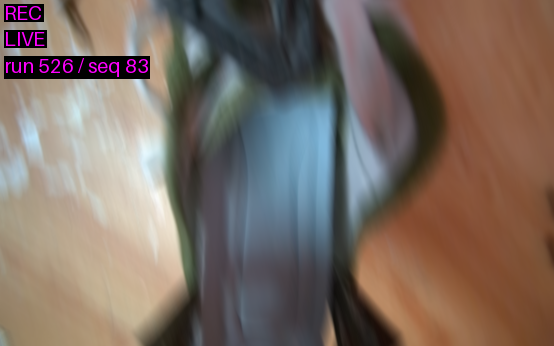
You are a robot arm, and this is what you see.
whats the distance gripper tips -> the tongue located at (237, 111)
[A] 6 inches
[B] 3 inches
B
